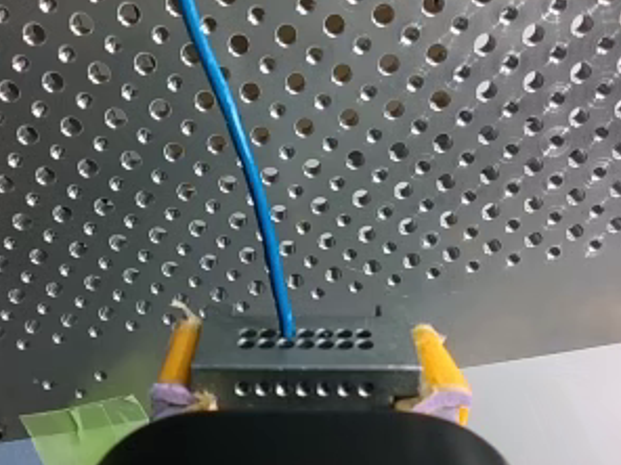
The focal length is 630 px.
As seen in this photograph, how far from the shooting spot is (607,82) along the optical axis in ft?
0.913

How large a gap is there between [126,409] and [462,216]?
0.217 m

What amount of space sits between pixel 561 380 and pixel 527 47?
0.216 m

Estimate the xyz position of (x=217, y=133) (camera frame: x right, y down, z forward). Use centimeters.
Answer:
(-4.1, -4.4, 28.0)

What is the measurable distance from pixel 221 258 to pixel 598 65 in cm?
19.0

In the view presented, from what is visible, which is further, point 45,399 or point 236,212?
point 45,399

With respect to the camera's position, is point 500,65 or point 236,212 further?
point 236,212

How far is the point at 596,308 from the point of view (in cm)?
33.6

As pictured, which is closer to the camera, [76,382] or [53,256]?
[53,256]

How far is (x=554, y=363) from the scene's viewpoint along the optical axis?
383 mm

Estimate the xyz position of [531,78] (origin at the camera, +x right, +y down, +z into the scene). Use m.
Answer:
(0.097, -0.067, 0.281)

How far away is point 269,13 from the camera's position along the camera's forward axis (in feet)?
0.840

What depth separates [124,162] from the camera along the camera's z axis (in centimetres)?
28.7

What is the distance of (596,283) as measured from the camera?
328mm

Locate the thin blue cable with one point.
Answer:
[244, 158]

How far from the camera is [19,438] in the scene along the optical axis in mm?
369

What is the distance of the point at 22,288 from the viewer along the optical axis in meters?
0.316

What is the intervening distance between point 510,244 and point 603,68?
8.9cm
